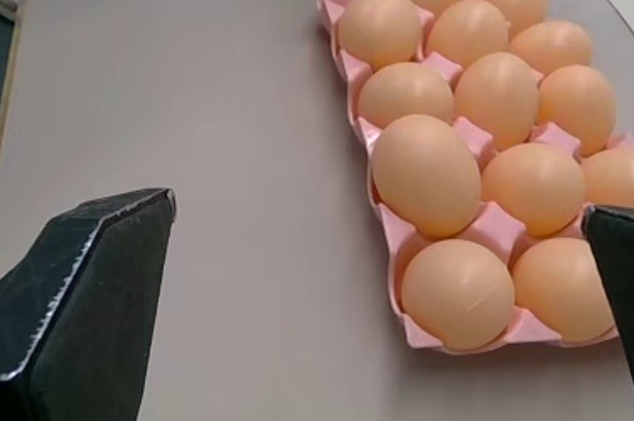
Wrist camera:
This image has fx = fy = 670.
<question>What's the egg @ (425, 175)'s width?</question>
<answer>approx. 47 mm</answer>
